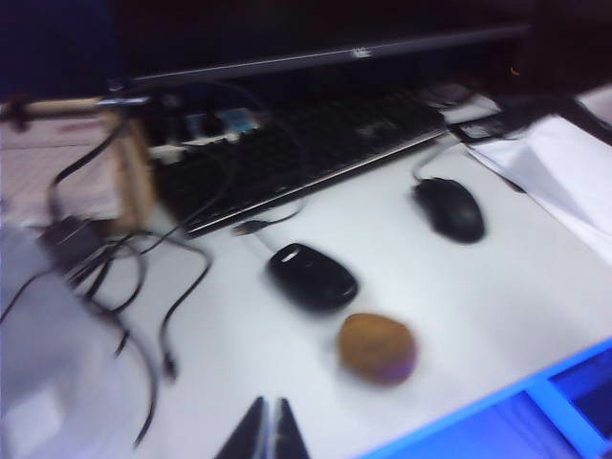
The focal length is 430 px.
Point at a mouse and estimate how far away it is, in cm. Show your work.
Pixel: (451, 207)
Opposite edges: (430, 222), (472, 196)
Size in pixels = √((472 - 430)² + (222 - 196)²) = 49 px
Actual size ≈ 5.8 cm
Distance = focal length × actual size / size in pixels = 430 × 5.8 / 49 = 50.9 cm
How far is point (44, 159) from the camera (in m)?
0.457
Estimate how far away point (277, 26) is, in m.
0.536
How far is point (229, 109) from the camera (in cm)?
67.8
